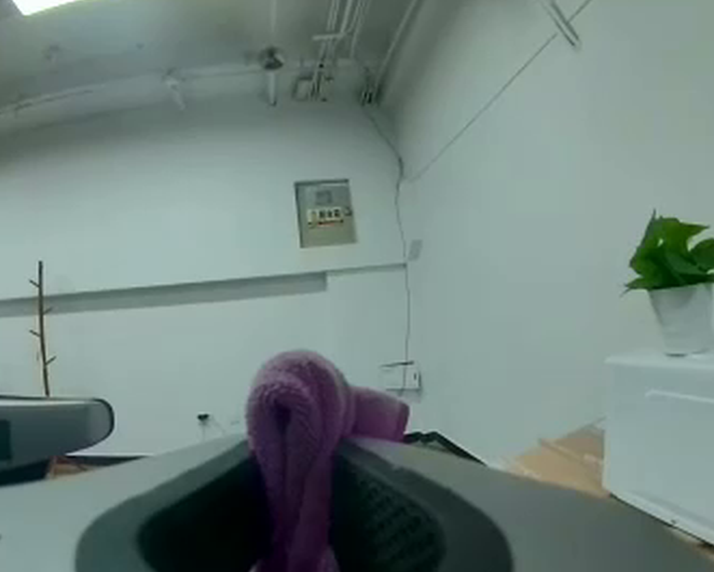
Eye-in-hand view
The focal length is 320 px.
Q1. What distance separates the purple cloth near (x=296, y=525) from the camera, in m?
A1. About 0.088 meters from the camera.

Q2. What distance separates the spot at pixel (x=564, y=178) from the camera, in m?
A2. About 1.268 meters from the camera.

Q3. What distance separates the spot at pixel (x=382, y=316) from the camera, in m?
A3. About 2.626 meters from the camera.

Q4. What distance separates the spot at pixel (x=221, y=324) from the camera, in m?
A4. About 2.378 meters from the camera.

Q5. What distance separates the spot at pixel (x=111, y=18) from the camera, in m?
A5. About 1.427 meters from the camera.

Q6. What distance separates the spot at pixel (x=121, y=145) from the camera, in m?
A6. About 2.185 meters from the camera.

